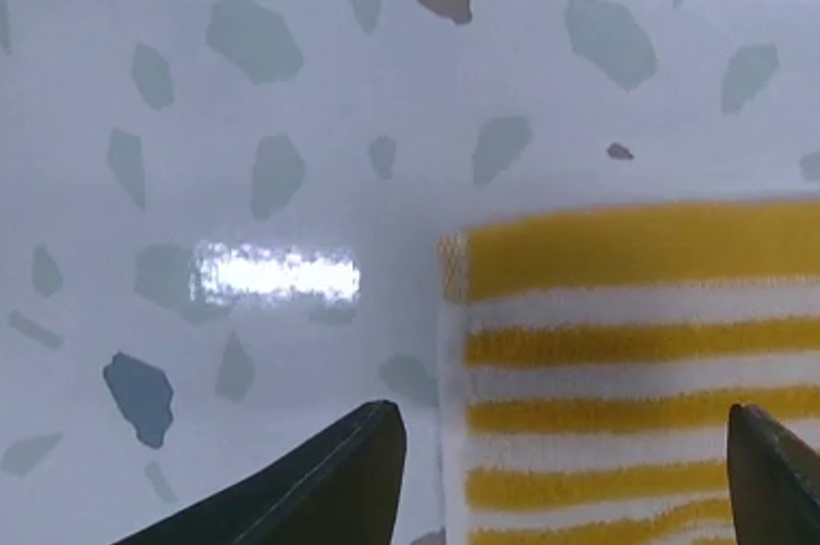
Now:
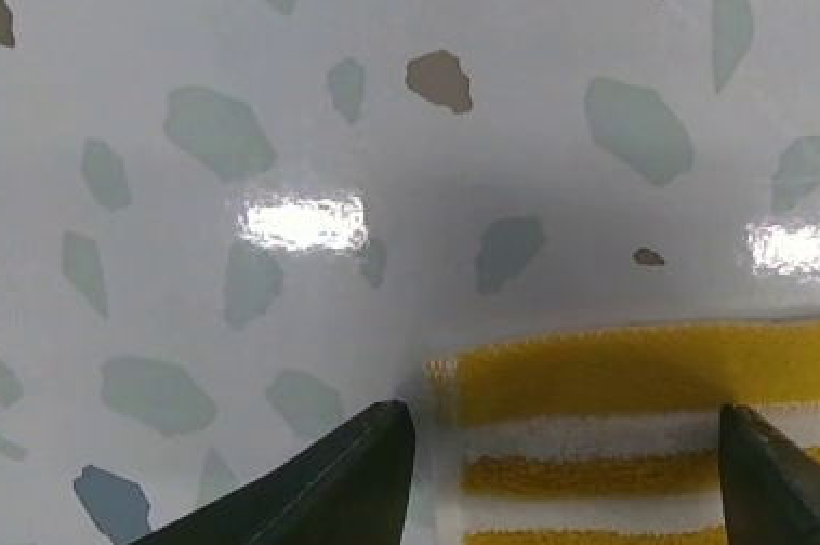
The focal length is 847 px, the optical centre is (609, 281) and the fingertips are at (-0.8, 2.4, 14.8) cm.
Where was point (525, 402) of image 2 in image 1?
[522, 276]
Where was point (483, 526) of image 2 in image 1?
[482, 397]
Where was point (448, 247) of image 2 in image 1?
[450, 142]
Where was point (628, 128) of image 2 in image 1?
[602, 38]
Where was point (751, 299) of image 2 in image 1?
[709, 186]
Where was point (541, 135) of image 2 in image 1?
[529, 43]
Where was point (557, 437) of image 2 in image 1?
[550, 306]
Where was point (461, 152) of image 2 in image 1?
[462, 58]
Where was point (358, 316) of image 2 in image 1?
[370, 204]
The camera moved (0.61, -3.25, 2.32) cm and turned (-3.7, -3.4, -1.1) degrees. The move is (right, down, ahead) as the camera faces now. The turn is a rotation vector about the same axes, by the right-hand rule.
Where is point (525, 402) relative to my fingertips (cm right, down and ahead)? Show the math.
In image 1: (522, 276)
Lens distortion: small
Corrected for the turn = (522, 276) rotated by (3.7, 3.4, 1.1) degrees = (573, 220)
Parallax in y = 220 - 402 = -182 px
Pixels from centre = 220 - 281 = -61 px
Depth = (focal length * move down - pixels from centre * move ahead) / parallax = (847 * (-3.25) - (-61) * 2.32) / (-182) = (-2752.75 - (-141.52)) / (-182) = -2611.23 / (-182) = 14.3 cm
Right of the camera = (x - centre x) * depth / focal length = (525 - 609) * 14.3 / 847 = -1.4 cm
Down from the camera = (y - centre y) * depth / focal length = (402 - 281) * 14.3 / 847 = 2.0 cm
Offset = (right, down, depth) - fingertips = (-1.4, 2.0, 14.3) - (-0.8, 2.4, 14.8) = (-0.6, -0.4, -0.5) cm
Between the fingers? yes
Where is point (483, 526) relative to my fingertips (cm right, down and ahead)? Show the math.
In image 1: (482, 397)
Lens distortion: small
Corrected for the turn = (482, 397) rotated by (3.7, 3.4, 1.1) degrees = (532, 339)
Parallax in y = 339 - 526 = -187 px
Pixels from centre = 339 - 281 = 58 px
Depth = (focal length * move down - pixels from centre * move ahead) / parallax = (847 * (-3.25) - 58 * 2.32) / (-187) = (-2752.75 - 134.56) / (-187) = -2887.31 / (-187) = 15.4 cm
Right of the camera = (x - centre x) * depth / focal length = (483 - 609) * 15.4 / 847 = -2.3 cm
Down from the camera = (y - centre y) * depth / focal length = (526 - 281) * 15.4 / 847 = 4.5 cm
Offset = (right, down, depth) - fingertips = (-2.3, 4.5, 15.4) - (-0.8, 2.4, 14.8) = (-1.5, 2.1, 0.6) cm
Between the fingers? no
